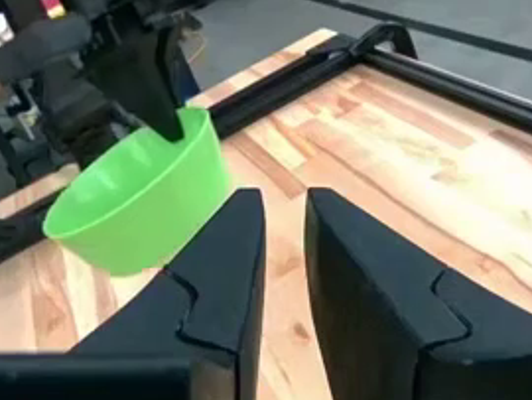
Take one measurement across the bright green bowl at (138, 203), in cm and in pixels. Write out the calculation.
Physical size ≈ 9.9 cm
Edges: (82, 258), (212, 129)
Size in pixels = √((212 − 82)² + (258 − 129)²) = 183 px
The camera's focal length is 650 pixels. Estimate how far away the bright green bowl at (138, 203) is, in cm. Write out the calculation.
Distance = focal length × physical size / size in pixels = 650 × 9.9 / 183 = 35.2 cm
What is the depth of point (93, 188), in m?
0.418
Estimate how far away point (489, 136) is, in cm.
61.0
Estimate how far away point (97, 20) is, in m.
0.381
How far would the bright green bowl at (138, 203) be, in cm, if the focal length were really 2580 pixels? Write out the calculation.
Distance = focal length × physical size / size in pixels = 2580 × 9.9 / 183 = 139.6 cm
